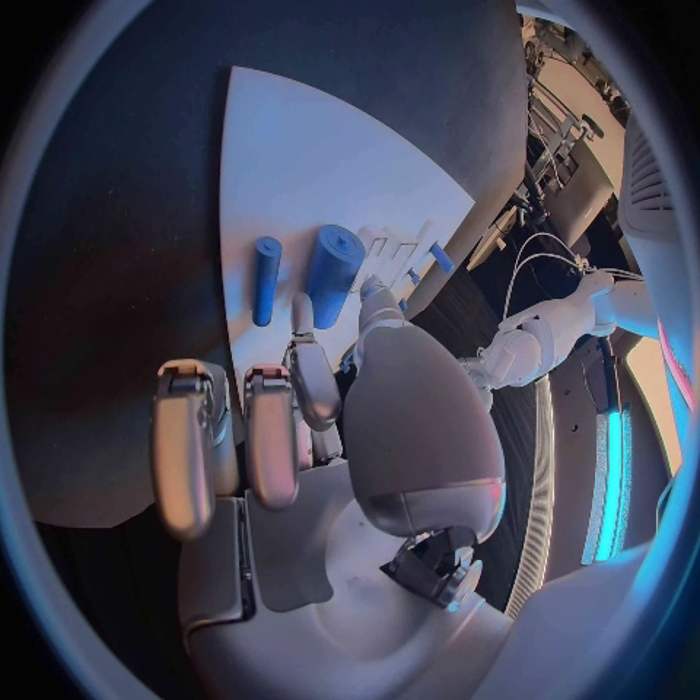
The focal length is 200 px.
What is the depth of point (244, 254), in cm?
10.0
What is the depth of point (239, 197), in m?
0.075
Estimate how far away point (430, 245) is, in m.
0.268
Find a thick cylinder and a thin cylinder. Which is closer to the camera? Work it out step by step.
Thick cylinder: pixel (334, 273), depth ≈ 12.1 cm
Thin cylinder: pixel (264, 279), depth ≈ 9.9 cm
Comparison: 9.9 < 12.1
Answer: thin cylinder
